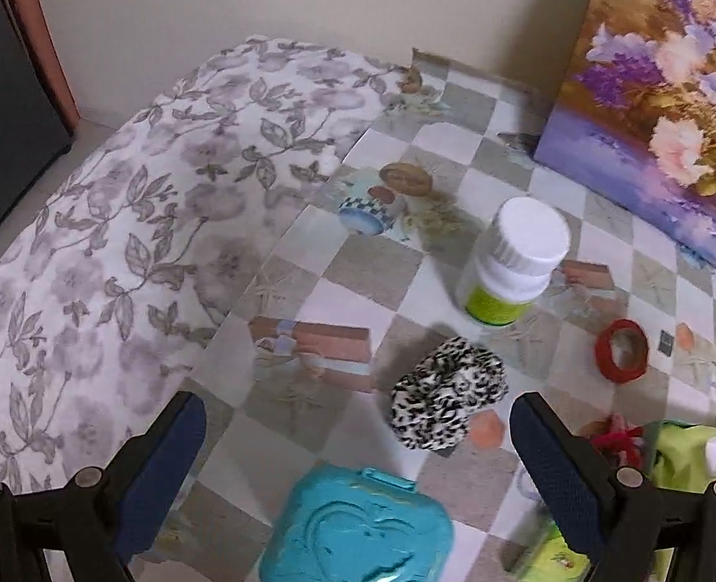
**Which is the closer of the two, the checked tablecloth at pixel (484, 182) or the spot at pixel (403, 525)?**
The spot at pixel (403, 525) is nearer the lens.

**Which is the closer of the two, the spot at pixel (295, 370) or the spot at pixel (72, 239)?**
The spot at pixel (295, 370) is nearer the lens.

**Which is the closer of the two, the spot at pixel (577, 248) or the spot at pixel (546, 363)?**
The spot at pixel (546, 363) is nearer the lens.

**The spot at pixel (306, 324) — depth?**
29.3 centimeters, roughly.

